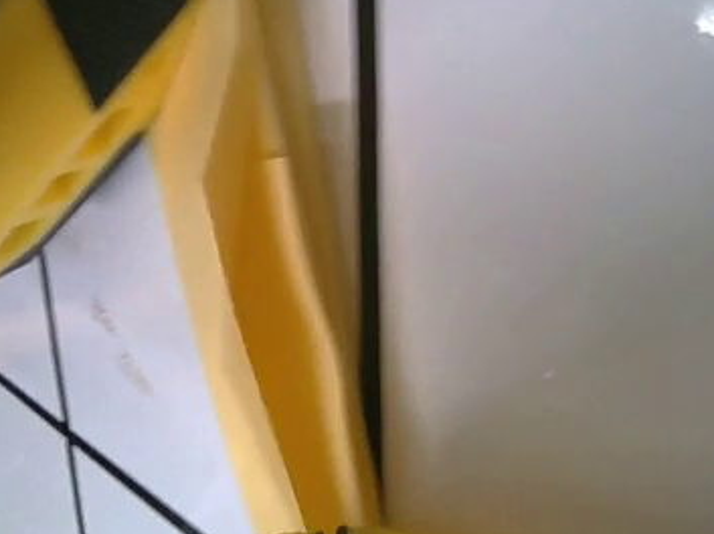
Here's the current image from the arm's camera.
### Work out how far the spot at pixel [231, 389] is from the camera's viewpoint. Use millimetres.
Looks like 118 millimeters.

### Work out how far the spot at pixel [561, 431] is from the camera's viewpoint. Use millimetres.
Looks like 80 millimeters.

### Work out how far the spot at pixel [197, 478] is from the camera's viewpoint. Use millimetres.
Looks like 139 millimeters.

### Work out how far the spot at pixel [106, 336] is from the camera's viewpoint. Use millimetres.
Looks like 154 millimeters.

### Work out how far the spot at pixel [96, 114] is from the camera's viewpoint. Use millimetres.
Looks like 99 millimeters.

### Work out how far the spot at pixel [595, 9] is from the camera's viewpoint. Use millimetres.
Looks like 68 millimeters.

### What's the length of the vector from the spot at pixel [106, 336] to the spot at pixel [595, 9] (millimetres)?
116 millimeters or so.

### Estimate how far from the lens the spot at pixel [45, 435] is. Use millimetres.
Somewhere near 194 millimeters.

